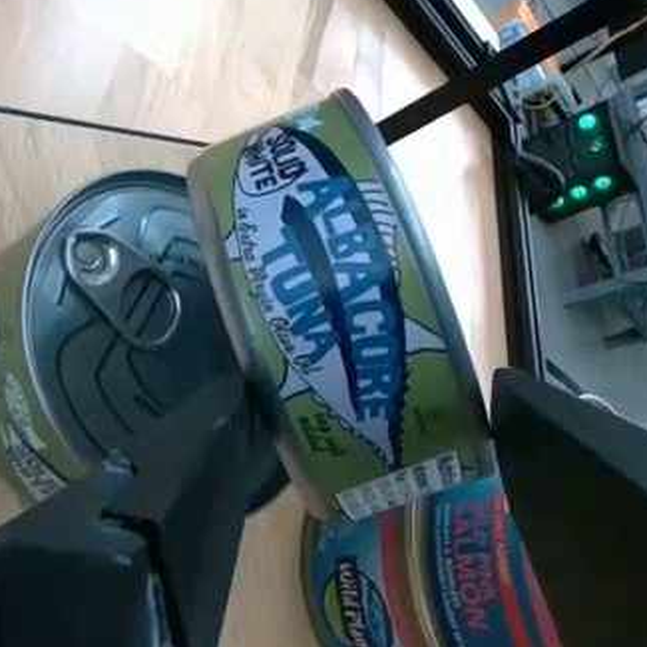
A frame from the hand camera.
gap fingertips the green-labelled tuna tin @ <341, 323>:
2 centimetres
